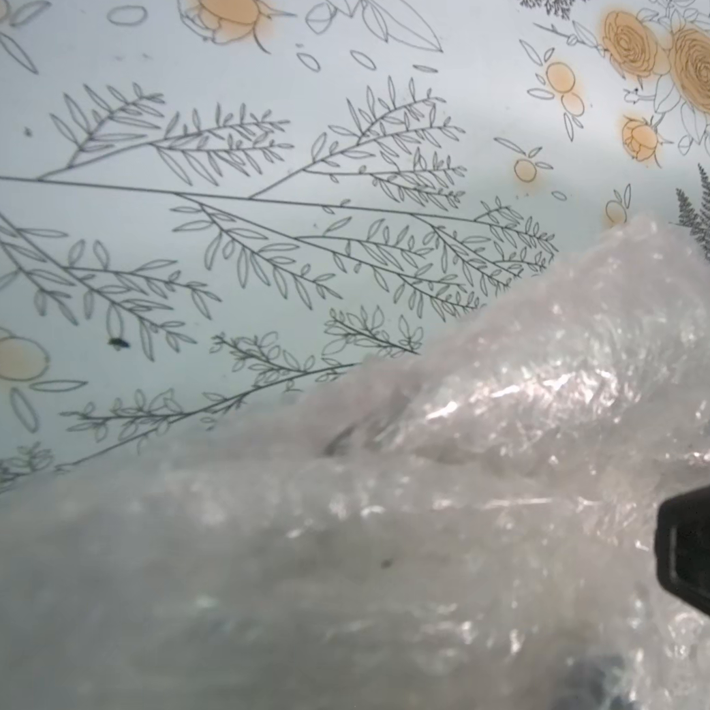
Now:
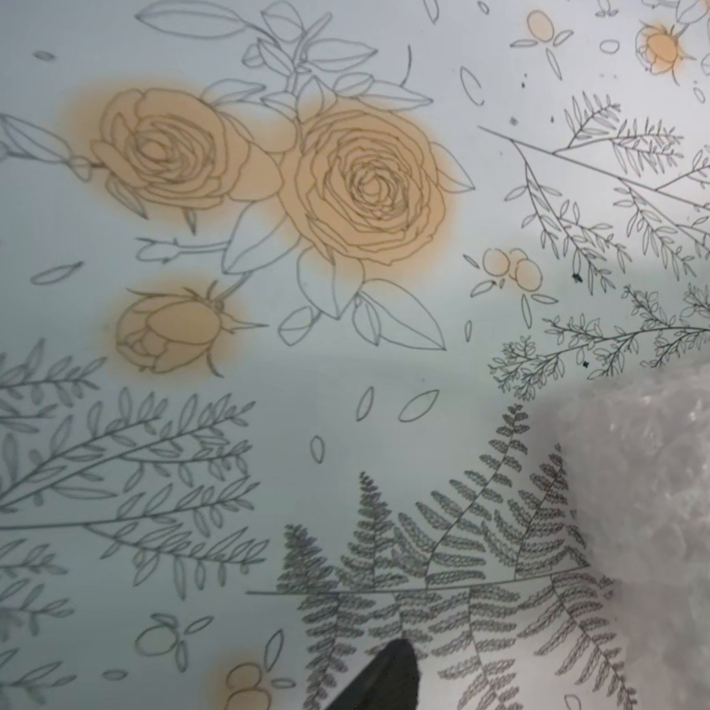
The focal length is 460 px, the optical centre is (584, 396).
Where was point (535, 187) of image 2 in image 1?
[11, 233]
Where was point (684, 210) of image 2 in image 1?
[306, 217]
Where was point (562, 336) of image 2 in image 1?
[104, 429]
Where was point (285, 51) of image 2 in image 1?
out of view
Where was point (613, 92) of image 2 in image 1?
[146, 78]
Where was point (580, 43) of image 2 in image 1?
[67, 17]
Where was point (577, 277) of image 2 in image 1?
[119, 342]
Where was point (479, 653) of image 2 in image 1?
out of view
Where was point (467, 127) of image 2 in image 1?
out of view
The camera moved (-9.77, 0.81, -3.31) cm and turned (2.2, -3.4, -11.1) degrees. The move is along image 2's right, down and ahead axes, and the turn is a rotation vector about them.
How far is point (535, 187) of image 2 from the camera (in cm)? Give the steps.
Match in image 1: (11, 233)
Lens distortion: small, but non-square pixels can throw off triangulation
Depth by eye ≈ 14.4 cm
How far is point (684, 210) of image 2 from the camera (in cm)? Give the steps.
Match in image 1: (306, 217)
Lens distortion: small, but non-square pixels can throw off triangulation
Depth by eye ≈ 17.0 cm
